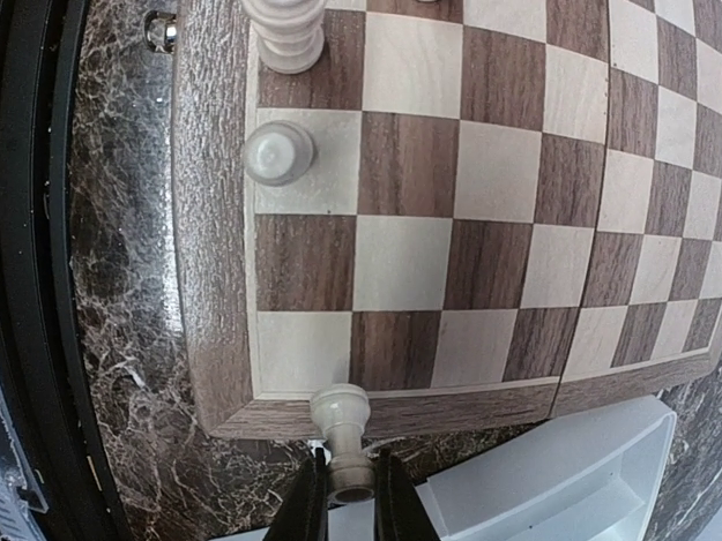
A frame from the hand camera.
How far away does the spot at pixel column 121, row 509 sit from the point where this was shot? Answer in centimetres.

approximately 16.9 cm

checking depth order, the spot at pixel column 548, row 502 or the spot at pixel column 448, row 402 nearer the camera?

the spot at pixel column 448, row 402

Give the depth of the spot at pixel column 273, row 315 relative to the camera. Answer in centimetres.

approximately 12.1 cm

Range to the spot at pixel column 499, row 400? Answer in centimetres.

approximately 14.4 cm

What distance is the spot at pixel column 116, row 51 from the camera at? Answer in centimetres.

approximately 10.8 cm

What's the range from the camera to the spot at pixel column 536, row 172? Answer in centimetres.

approximately 11.8 cm

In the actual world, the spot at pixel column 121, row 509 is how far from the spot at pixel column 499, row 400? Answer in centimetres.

approximately 21.1 cm

